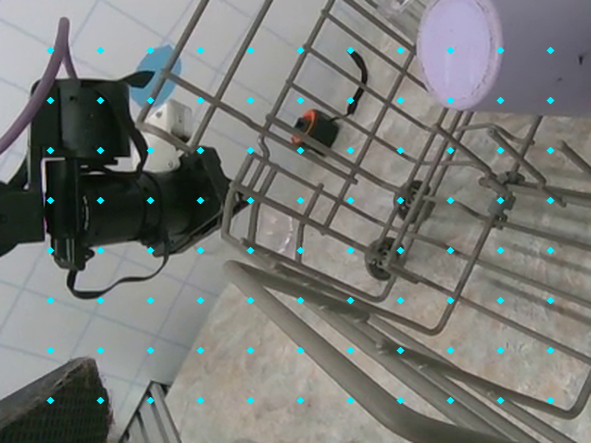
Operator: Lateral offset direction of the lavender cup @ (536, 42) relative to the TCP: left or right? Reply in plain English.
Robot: Pretty sure it's right.
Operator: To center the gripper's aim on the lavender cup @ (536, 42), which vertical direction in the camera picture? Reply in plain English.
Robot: Up, in the camera frame.
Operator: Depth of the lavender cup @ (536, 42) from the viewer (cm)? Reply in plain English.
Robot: 25.8 cm.
